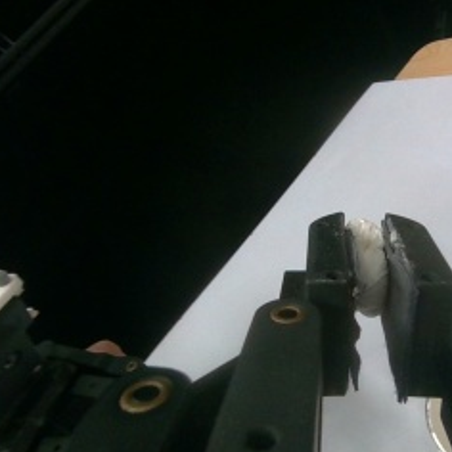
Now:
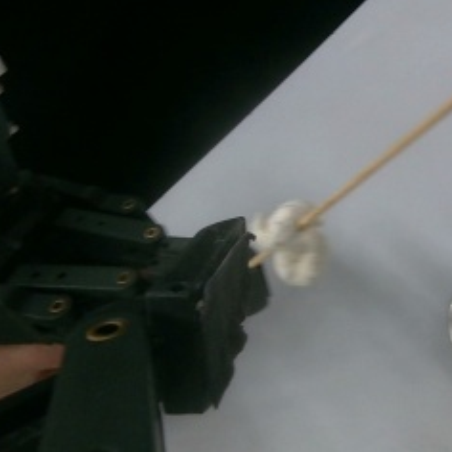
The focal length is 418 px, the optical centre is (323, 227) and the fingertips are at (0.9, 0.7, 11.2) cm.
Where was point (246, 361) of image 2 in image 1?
out of view
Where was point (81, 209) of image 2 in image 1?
[93, 375]
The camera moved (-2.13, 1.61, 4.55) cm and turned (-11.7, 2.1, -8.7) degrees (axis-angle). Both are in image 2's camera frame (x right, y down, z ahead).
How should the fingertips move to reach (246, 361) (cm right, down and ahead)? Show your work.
Same point in image 1: out of view, so can't triangulate
Depth by eye ≈ 25.5 cm
Right of the camera = (x − centre x) × depth ÷ focal length = (246 − 323) × 25.5 ÷ 418 = -4.7 cm
Down from the camera = (y − centre y) × depth ÷ focal length = (361 − 227) × 25.5 ÷ 418 = 8.2 cm
From the fingertips = (right, down, depth) − fingertips = (-4.7, 8.2, 25.5) − (0.9, 0.7, 11.2) = (-5.6, 7.5, 14.3) cm
Between the fingers? no
